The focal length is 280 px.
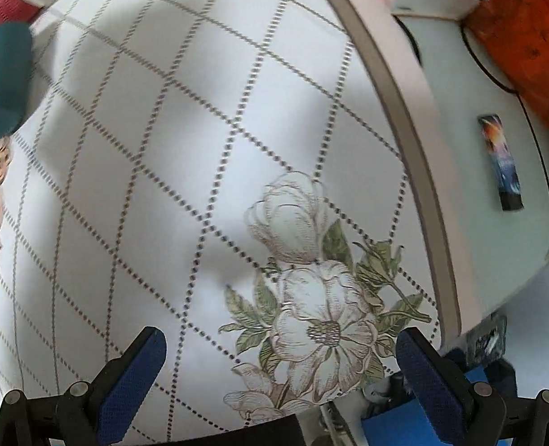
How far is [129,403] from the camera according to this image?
0.068 m

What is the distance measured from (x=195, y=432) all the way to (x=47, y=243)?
219 mm

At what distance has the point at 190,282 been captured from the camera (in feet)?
0.635

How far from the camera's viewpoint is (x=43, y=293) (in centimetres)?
18.8

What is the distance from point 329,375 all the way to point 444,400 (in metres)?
0.157

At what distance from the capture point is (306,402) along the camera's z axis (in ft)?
0.647

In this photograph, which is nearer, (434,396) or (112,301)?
(434,396)

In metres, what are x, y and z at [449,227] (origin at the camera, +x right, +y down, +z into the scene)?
(0.146, 0.001, 0.198)

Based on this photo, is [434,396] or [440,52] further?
[440,52]

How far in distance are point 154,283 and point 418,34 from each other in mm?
299

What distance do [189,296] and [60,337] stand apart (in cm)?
14.8

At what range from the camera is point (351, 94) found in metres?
0.198

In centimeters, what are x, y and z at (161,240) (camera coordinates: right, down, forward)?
(-8.3, 1.2, 19.2)

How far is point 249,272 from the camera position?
0.645ft

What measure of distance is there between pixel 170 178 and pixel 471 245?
25.2 cm

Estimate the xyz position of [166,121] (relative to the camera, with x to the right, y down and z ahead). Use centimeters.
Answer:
(-8.2, -7.9, 19.1)

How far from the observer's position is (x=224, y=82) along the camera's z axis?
0.634ft

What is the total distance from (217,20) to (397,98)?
160mm

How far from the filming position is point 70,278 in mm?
188

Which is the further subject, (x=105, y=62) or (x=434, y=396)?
(x=105, y=62)

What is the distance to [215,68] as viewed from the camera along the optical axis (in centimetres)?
19.2
